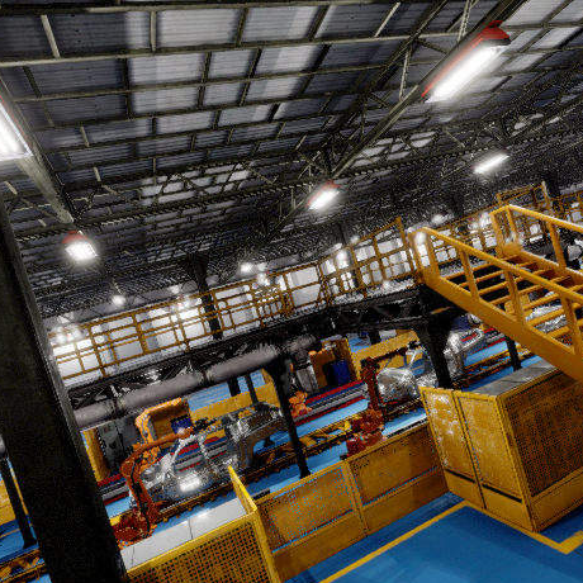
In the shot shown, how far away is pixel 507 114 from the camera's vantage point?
15.5 metres

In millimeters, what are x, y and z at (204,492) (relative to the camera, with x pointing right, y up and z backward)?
(-2433, -5663, -10973)

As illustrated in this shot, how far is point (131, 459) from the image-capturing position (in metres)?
8.37

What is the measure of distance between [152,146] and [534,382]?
375 inches

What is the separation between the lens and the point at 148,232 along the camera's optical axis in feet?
56.3

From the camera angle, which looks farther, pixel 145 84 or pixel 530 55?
pixel 530 55

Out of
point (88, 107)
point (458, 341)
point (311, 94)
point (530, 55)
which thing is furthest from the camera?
point (458, 341)

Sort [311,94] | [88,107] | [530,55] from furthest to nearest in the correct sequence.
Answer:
[530,55], [311,94], [88,107]

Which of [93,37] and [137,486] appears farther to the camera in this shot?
[137,486]

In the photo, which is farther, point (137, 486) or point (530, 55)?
point (530, 55)

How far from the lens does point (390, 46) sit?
29.7 feet

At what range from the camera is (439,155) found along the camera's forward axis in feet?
47.9

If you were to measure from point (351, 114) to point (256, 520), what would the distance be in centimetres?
1025

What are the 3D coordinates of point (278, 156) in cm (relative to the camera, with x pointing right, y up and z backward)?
(-40, 404, -1274)

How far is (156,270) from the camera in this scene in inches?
1013

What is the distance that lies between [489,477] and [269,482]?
6.26m

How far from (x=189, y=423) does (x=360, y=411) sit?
25.8ft

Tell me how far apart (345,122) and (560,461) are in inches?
380

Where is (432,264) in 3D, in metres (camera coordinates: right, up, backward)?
(2.57, 0.46, -7.40)

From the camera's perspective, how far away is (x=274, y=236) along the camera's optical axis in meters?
19.8

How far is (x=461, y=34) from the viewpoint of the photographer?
7.64m

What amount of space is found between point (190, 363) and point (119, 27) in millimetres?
6745

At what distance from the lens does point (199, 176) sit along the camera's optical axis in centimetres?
1279
